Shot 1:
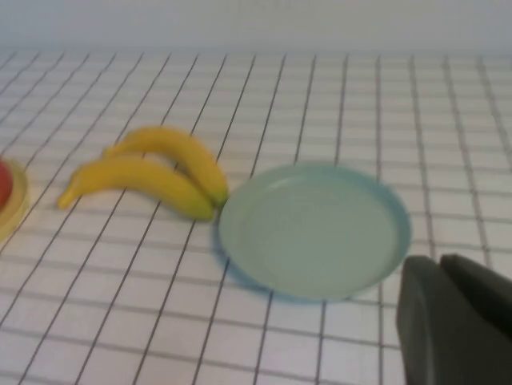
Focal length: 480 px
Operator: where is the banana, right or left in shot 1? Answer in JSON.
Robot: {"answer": "left"}
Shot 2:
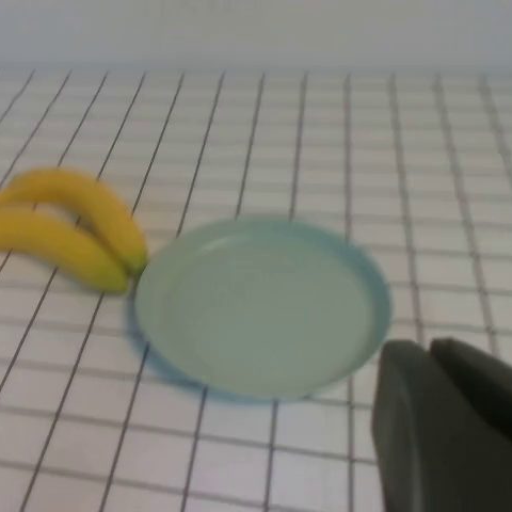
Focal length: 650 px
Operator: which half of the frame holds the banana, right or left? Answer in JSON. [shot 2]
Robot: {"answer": "left"}
